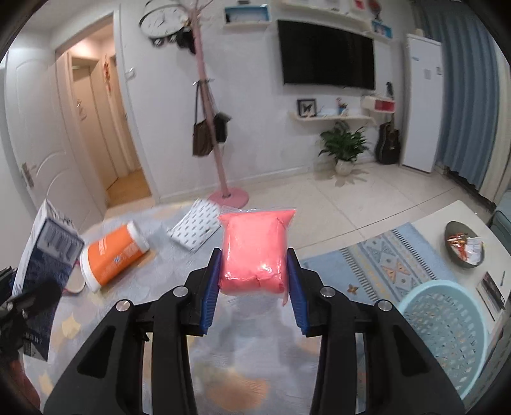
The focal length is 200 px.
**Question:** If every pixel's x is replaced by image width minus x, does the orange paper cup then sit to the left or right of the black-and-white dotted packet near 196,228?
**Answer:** Right.

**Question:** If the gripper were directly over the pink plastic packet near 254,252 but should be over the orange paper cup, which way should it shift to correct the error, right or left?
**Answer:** Left.

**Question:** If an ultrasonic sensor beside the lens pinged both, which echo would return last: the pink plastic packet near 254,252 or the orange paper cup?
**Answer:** The orange paper cup.

